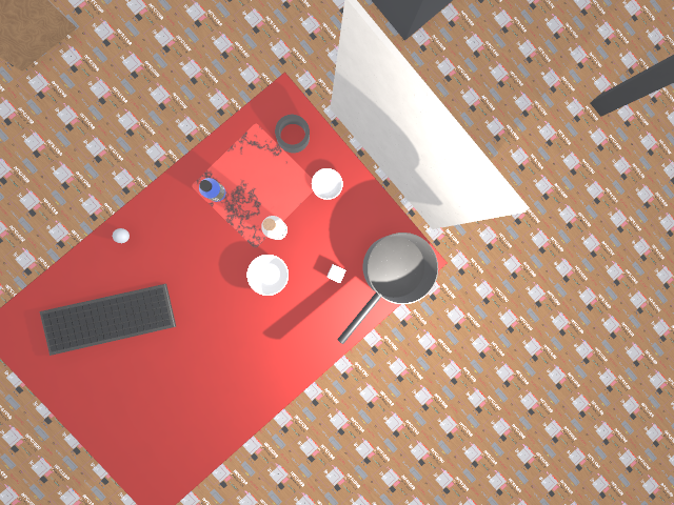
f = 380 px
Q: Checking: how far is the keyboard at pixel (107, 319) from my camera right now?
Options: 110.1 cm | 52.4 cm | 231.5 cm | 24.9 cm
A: 110.1 cm
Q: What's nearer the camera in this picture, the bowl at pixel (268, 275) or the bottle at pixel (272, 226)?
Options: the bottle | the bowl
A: the bottle
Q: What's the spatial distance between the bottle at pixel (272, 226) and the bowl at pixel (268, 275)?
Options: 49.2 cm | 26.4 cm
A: 26.4 cm
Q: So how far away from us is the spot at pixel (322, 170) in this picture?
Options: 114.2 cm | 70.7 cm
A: 114.2 cm
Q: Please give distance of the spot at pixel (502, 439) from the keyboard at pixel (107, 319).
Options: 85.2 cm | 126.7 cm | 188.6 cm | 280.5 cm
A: 188.6 cm
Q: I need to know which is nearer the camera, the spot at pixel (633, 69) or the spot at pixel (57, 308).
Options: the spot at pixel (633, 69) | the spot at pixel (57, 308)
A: the spot at pixel (57, 308)
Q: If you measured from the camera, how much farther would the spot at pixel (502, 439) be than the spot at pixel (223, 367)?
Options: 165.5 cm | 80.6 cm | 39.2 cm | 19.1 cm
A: 80.6 cm
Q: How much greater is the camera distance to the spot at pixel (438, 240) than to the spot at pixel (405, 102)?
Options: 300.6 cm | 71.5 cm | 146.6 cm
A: 71.5 cm
